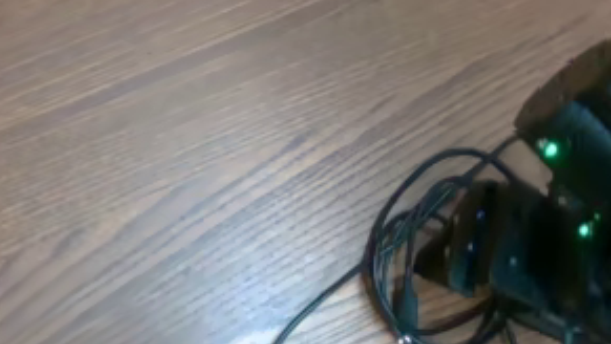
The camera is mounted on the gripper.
Operator: So how far away from us is point (278, 235) in this picture? Tell me briefly.
Robot: Close to 502mm.
Operator: Depth to point (292, 135), please. Tell me briefly.
Robot: 530mm from the camera.
Operator: what is distance of point (347, 202) to the camera
Tell me briefly.
Robot: Looks like 519mm.
